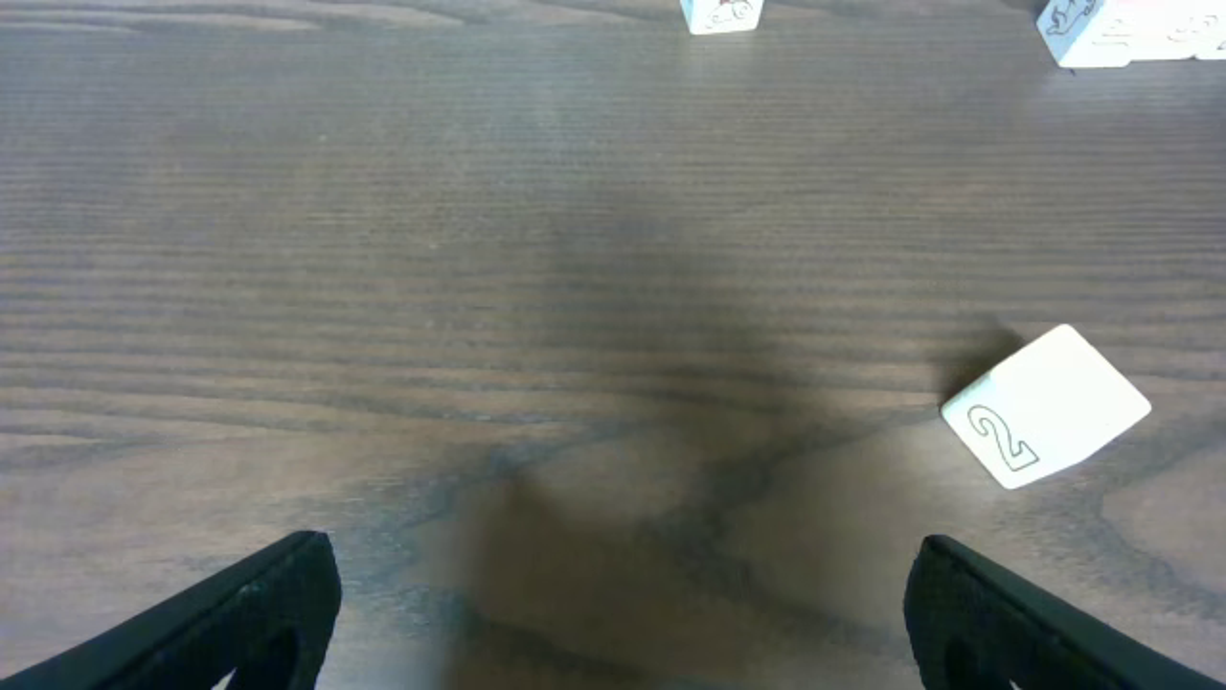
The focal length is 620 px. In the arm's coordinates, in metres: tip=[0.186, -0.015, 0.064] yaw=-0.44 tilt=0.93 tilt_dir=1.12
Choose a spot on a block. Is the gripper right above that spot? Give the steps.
Block: pixel (1054, 403)
Going straight down, the gripper lands at: (607, 608)
Gap right in the image ≈ 0.116 m
Gap up in the image ≈ 0.048 m
Image right, in the arm's axes = (cos(yaw), sin(yaw)) = (cos(-0.44), sin(-0.44)) = (0.905, -0.426)
Image up, in the arm's axes = (-sin(yaw), cos(yaw)) = (0.426, 0.905)
Move = gap right * image right + gap up * image up = 0.116 * (0.905, -0.426) + 0.048 * (0.426, 0.905) = (0.125, -0.006) m
New position = tip + move = (0.186, -0.015) + (0.125, -0.006) = (0.311, -0.021) m
Distance to move = sqrt(0.125^2 + (-0.006)^2) = 0.125 m
Lined up (within 0.02 m)? 0.125 >= 0.02, so no
